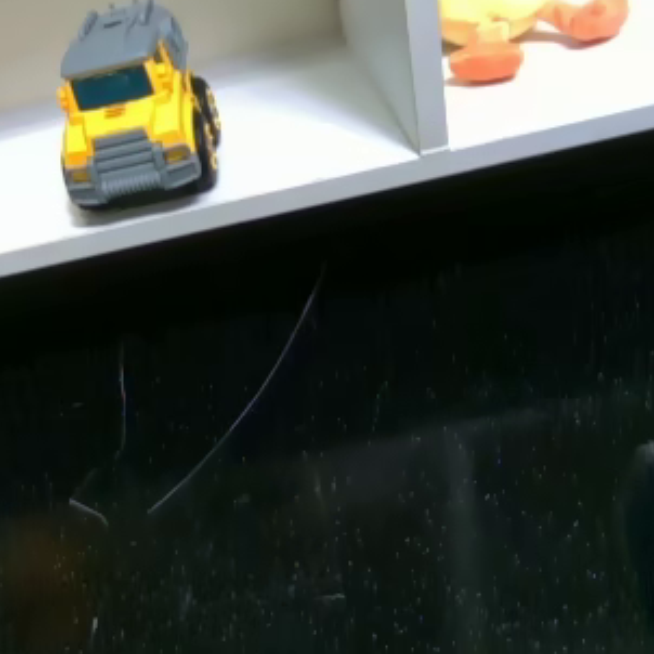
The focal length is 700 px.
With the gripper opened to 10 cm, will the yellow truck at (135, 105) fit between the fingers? yes
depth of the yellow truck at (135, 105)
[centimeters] 29 cm
